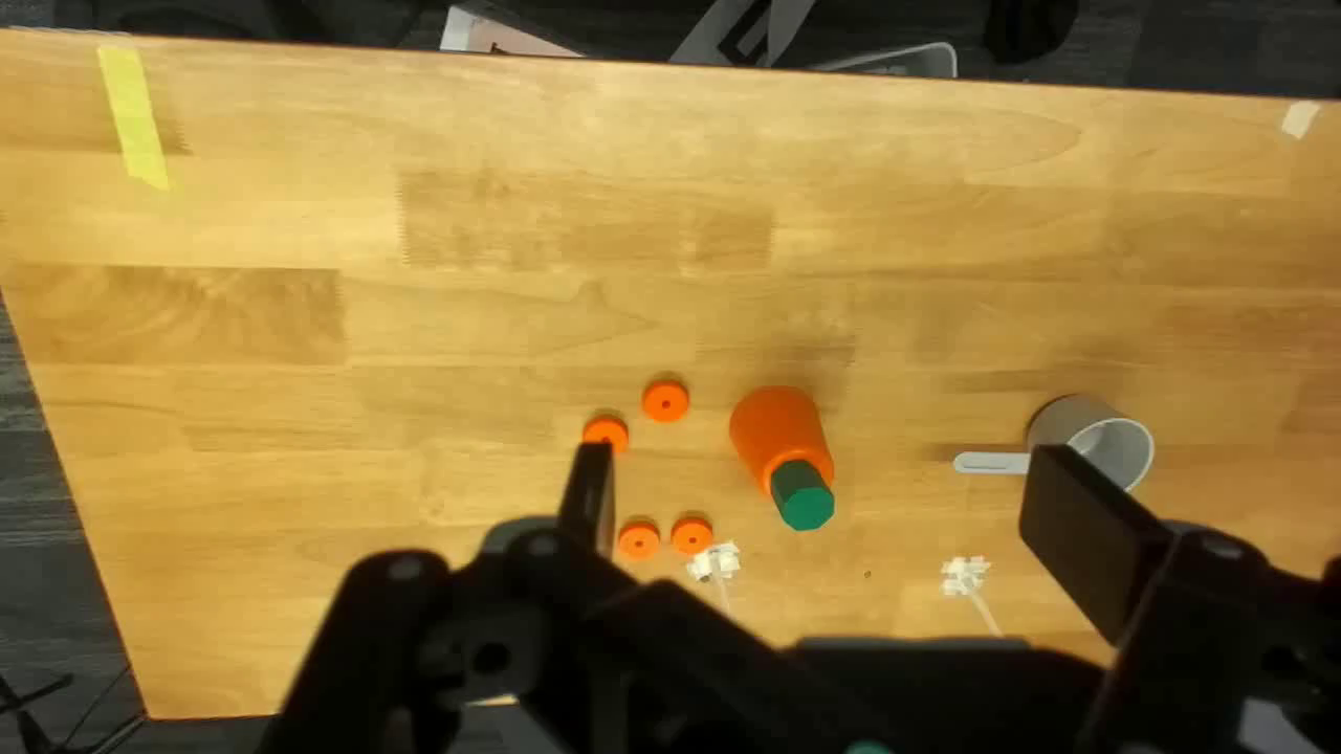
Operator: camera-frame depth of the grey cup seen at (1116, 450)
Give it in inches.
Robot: Approximately 26.3 in.
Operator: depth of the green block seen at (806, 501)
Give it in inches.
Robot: Approximately 21.0 in.
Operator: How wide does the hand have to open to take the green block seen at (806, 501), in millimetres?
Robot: Approximately 50 mm.
